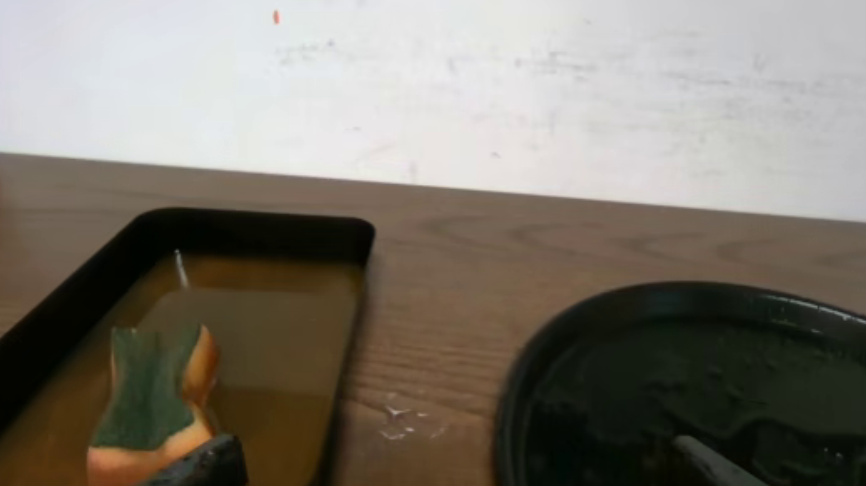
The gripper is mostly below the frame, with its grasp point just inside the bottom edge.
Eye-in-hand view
Test item: indicate whether the sponge is located left or right of the gripper. left
How far in the gripper's pointing direction does the sponge lie beyond the fingertips (millimetres)? Digits only. 133
